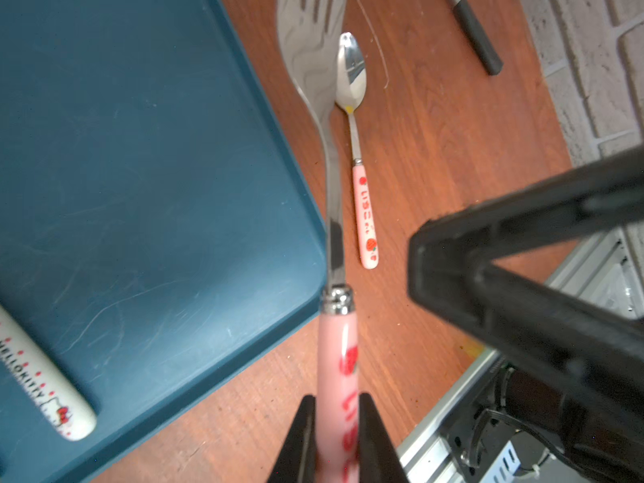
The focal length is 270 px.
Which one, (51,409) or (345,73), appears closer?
(51,409)

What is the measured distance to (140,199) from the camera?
172 millimetres

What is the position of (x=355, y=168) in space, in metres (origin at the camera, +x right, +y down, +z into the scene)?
(0.028, -0.056, 0.222)

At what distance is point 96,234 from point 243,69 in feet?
0.44

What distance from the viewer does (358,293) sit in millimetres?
225

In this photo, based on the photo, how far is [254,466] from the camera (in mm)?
193

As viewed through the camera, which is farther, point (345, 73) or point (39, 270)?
point (345, 73)

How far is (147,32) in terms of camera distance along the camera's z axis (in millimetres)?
176

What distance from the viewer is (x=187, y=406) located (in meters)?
0.17

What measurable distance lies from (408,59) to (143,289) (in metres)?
0.28

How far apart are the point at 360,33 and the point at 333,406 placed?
266mm

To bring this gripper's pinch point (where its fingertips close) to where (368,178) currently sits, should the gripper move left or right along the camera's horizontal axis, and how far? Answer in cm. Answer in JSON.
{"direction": "right", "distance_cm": 3.4}

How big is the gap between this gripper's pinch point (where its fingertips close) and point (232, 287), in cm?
11.8

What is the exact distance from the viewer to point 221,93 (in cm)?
19.0

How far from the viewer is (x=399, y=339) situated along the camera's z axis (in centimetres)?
24.0

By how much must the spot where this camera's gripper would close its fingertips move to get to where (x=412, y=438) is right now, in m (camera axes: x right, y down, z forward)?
(0.078, 0.119, 0.148)

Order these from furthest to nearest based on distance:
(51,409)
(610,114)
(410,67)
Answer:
(610,114) → (410,67) → (51,409)

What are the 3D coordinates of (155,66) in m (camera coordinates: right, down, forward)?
(-0.103, -0.102, 0.177)

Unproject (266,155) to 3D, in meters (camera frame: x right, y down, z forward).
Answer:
(-0.039, -0.057, 0.198)

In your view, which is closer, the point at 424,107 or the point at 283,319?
the point at 283,319

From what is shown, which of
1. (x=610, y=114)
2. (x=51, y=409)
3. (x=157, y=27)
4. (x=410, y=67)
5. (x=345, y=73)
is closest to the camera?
(x=51, y=409)

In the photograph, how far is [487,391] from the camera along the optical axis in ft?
0.89

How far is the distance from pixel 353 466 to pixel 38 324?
0.18m

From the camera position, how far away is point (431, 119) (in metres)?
0.26

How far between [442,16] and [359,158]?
182 mm

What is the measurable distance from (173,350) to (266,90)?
17.7 cm

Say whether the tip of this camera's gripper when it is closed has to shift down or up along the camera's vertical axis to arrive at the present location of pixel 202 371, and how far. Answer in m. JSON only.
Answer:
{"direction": "down", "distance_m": 0.028}
